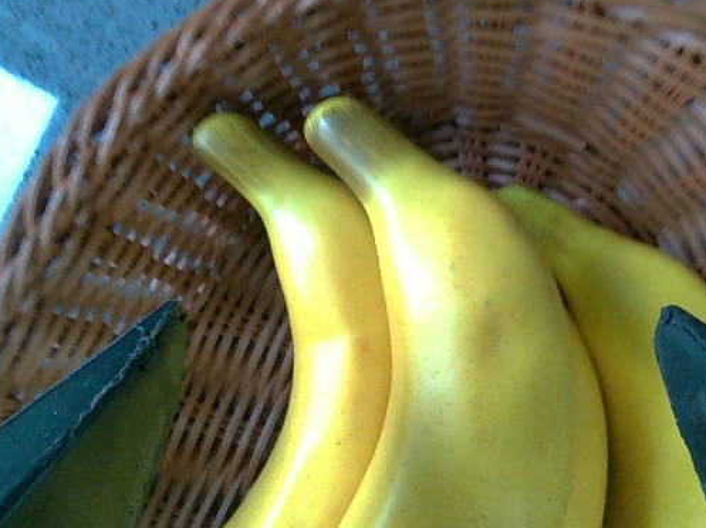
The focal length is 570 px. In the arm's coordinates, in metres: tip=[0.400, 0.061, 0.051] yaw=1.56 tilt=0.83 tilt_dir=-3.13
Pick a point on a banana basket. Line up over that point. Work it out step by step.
Banana basket: pixel (556, 66)
Where the gripper would land: (415, 327)
Offset right in the image ≈ 0.043 m
Offset up in the image ≈ 0.076 m
Image right, in the arm's axes = (cos(yaw), sin(yaw)) = (cos(1.56), sin(1.56)) = (0.011, 1.000)
Image up, in the arm's axes = (-sin(yaw), cos(yaw)) = (-1.000, 0.011)
Move = offset right · image right + offset up · image up = 0.043 · (0.011, 1.000) + 0.076 · (-1.000, 0.011) = (-0.076, 0.044) m
New position = tip + move = (0.400, 0.061) + (-0.076, 0.044) = (0.324, 0.105) m
Distance to move = √((-0.076)² + 0.044²) = 0.088 m
Lined up already (within 0.02 m)? 0.088 ≥ 0.02, so no
